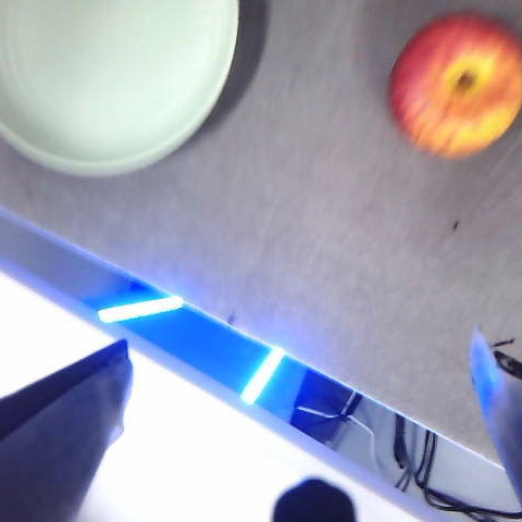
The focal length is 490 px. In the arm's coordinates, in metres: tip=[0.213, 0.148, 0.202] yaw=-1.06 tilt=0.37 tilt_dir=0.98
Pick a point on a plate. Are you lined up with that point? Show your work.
Plate: at (96, 87)
Spot straight below the gripper: (355, 287)
Offset right in the image ≈ -0.179 m
Offset up in the image ≈ 0.133 m
Image right, in the arm's axes = (cos(yaw), sin(yaw)) = (cos(-1.06), sin(-1.06)) = (0.489, -0.872)
Image up, in the arm's axes = (-sin(yaw), cos(yaw)) = (0.872, 0.489)
Move = offset right × image right + offset up × image up = -0.179 × (0.489, -0.872) + 0.133 × (0.872, 0.489) = (0.028, 0.221) m
New position = tip + move = (0.213, 0.148) + (0.028, 0.221) = (0.241, 0.369) m
Length of the move = √(0.028² + 0.221²) = 0.223 m
Lined up (within 0.02 m)? 0.223 ≥ 0.02, so no
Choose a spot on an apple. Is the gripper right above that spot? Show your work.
Apple: at (458, 78)
Spot straight below the gripper: (355, 287)
Offset right in the image ≈ 0.055 m
Offset up in the image ≈ 0.114 m
Image right, in the arm's axes = (cos(yaw), sin(yaw)) = (cos(-1.06), sin(-1.06)) = (0.489, -0.872)
Image up, in the arm's axes = (-sin(yaw), cos(yaw)) = (0.872, 0.489)
Move = offset right × image right + offset up × image up = 0.055 × (0.489, -0.872) + 0.114 × (0.872, 0.489) = (0.126, 0.008) m
New position = tip + move = (0.213, 0.148) + (0.126, 0.008) = (0.339, 0.156) m
Length of the move = √(0.126² + 0.008²) = 0.126 m
Lined up (within 0.02 m)? 0.126 ≥ 0.02, so no
